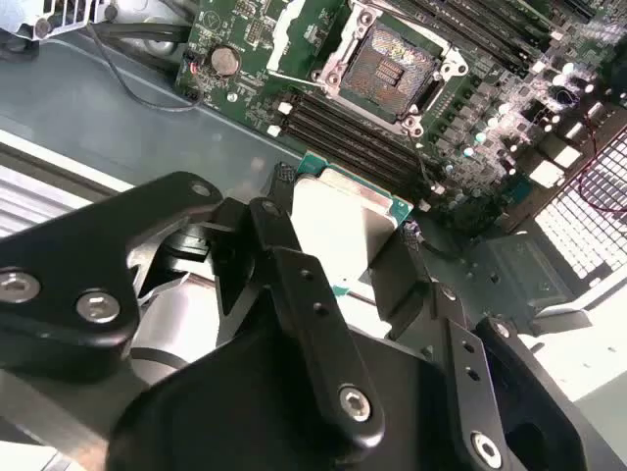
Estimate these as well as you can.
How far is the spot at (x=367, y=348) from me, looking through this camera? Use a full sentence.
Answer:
The z-distance from the camera to the spot at (x=367, y=348) is 0.087 m.
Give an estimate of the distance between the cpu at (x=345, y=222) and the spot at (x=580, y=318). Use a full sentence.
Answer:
From the cpu at (x=345, y=222) to the spot at (x=580, y=318) it is 0.189 m.
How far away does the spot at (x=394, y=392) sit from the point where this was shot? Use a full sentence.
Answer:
The spot at (x=394, y=392) is at a depth of 0.079 m.
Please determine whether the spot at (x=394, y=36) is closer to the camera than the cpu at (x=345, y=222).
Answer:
No
